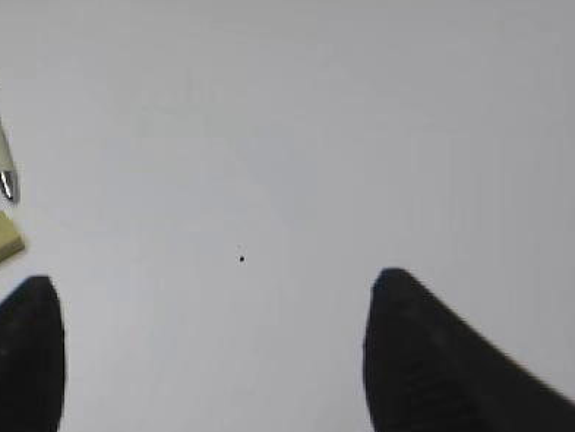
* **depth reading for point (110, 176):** 37.1cm.
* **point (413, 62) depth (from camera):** 42.4cm.
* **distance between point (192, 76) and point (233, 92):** 2.7cm.
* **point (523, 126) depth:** 40.3cm.
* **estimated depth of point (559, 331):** 34.3cm.
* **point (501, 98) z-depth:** 41.2cm.
